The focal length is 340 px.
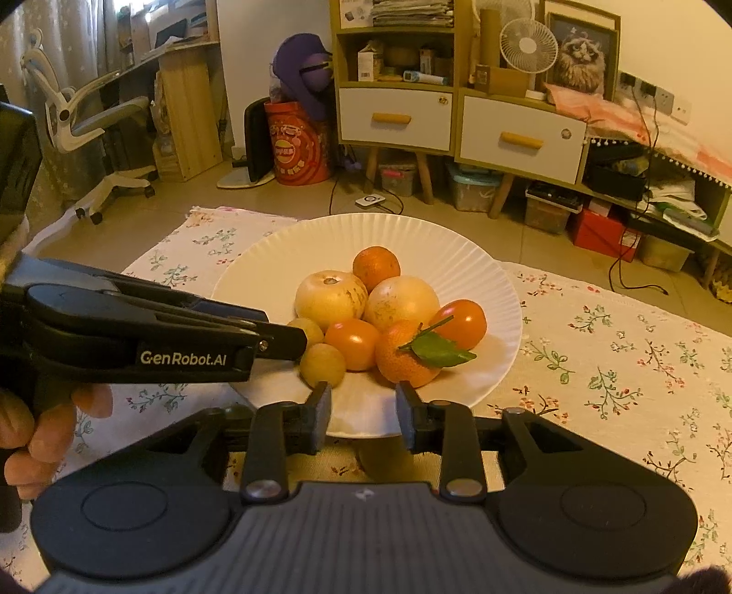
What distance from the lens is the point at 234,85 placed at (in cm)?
130.6

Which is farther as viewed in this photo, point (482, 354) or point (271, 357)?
point (482, 354)

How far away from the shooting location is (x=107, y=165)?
4.299ft

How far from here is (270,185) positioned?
1.282m

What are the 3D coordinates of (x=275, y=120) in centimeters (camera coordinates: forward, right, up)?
(109.9, -32.7, 70.8)

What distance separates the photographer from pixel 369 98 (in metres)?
0.897

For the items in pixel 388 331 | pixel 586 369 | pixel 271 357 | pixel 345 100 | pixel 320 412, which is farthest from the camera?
pixel 345 100

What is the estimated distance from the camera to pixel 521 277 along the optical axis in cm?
28.8

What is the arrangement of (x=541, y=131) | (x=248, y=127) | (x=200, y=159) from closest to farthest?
(x=541, y=131)
(x=248, y=127)
(x=200, y=159)

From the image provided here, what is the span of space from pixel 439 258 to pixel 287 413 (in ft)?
0.661

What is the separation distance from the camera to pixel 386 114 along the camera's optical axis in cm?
91.2

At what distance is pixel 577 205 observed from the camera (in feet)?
2.722

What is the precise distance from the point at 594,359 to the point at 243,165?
5.594 feet

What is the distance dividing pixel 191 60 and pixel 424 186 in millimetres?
1308

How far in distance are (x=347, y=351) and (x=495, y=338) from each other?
92 millimetres

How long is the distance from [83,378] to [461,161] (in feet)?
3.414

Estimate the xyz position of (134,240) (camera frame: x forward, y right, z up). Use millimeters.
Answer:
(1076, -882, 270)

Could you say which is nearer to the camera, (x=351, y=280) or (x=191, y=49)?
(x=351, y=280)

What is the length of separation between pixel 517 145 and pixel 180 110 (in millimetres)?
1475

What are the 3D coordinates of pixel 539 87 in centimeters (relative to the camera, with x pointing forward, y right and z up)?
(79.3, 55.5, 70.3)

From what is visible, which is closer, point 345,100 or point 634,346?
point 634,346

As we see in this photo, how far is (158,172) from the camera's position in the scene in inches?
58.87

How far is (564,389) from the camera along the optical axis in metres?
0.200
